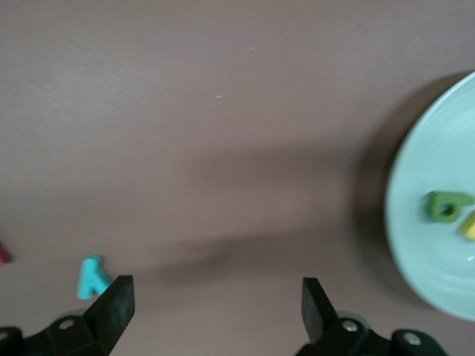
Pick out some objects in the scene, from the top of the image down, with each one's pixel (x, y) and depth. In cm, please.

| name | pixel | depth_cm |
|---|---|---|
| green toy letter | [443, 207] | 22.3 |
| light blue plate | [435, 258] | 23.0 |
| blue toy letter | [93, 279] | 21.6 |

